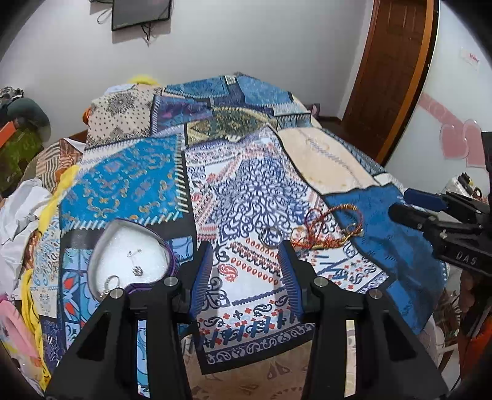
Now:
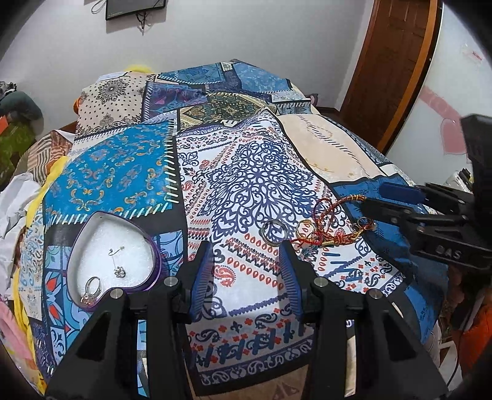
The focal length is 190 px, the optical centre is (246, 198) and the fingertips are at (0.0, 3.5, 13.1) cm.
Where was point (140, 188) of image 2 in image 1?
[153, 198]
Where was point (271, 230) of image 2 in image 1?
[268, 235]
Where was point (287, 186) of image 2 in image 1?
[283, 198]
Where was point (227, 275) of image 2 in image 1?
[231, 272]
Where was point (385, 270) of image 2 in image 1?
[369, 270]
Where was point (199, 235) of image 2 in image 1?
[207, 239]
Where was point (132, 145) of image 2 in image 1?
[144, 158]
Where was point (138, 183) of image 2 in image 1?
[151, 194]
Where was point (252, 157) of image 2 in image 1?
[253, 172]
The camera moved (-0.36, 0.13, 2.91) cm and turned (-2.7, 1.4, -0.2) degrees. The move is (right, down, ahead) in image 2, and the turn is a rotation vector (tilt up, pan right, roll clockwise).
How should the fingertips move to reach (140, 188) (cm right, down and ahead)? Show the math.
Same point in image 1: (153, 198)
Lens distortion: too large to triangulate
Depth: about 20.9 cm
Right of the camera: about -13.2 cm
Down from the camera: about -1.3 cm
Offset = (right, down, depth) - fingertips = (-13.2, -1.3, 20.9) - (0.0, 3.5, 13.1) = (-13.2, -4.8, 7.8) cm
Between the fingers? no
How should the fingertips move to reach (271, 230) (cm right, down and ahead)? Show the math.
Same point in image 1: (268, 235)
Lens distortion: small
Without the rotation = (268, 235) rotated by (2.7, -1.4, 0.2) degrees = (263, 226)
Disparity in x = 263 - 271 = -8 px, too small to triangulate
Depth: about 15.2 cm
Right of the camera = (x - centre x) * depth / focal length = (271 - 246) * 15.2 / 190 = 2.0 cm
Down from the camera = (y - centre y) * depth / focal length = (230 - 198) * 15.2 / 190 = 2.6 cm
Offset = (right, down, depth) - fingertips = (2.0, 2.6, 15.2) - (0.0, 3.5, 13.1) = (2.0, -0.9, 2.1) cm
Between the fingers? no
